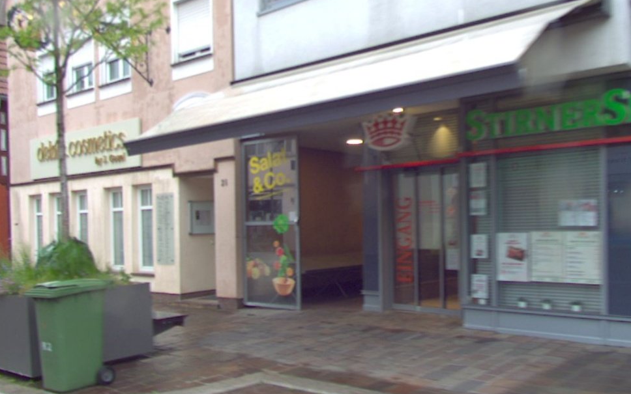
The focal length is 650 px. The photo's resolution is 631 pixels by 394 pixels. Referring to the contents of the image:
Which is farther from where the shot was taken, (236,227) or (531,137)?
(236,227)

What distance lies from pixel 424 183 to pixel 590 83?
309 cm

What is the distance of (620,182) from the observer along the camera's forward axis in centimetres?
719

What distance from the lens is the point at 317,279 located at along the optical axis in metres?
13.7

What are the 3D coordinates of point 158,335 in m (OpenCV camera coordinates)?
(-1.97, 1.70, 8.17)

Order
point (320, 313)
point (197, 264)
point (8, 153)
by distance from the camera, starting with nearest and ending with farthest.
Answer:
point (320, 313)
point (197, 264)
point (8, 153)

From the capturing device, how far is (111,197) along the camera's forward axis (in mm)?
14844

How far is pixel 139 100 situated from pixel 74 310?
8204 millimetres

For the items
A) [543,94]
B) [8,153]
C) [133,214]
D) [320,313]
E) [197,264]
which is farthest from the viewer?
[8,153]

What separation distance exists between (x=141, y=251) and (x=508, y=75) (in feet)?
34.2

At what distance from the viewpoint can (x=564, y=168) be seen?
7.78 metres

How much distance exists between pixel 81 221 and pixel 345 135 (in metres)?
7.67

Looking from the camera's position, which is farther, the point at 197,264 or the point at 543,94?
the point at 197,264

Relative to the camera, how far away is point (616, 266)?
7202 mm

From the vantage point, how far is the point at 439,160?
939 cm

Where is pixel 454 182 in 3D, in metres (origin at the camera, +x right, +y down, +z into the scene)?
(2.10, -0.21, 9.75)

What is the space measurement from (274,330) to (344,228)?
5534 mm

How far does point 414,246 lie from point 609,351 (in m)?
3.67

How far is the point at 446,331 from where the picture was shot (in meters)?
8.39

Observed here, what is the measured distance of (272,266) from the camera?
39.5ft

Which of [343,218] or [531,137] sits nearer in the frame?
[531,137]

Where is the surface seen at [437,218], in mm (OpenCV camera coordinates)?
(1865, 328, 9931)

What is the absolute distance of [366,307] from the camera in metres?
11.0
